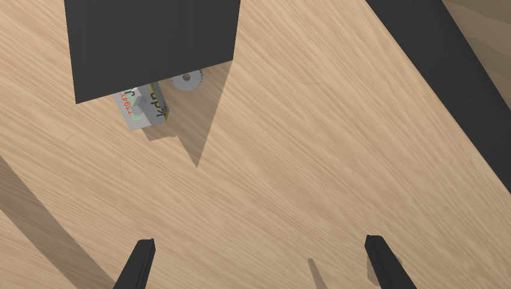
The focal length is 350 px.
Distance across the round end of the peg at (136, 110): 1.1 cm
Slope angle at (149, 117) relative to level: 0 deg
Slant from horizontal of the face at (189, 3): 51 deg
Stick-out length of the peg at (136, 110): 2.4 cm
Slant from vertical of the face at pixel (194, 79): 90 deg
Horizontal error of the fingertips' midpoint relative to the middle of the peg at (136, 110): 11.8 cm
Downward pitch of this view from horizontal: 58 deg
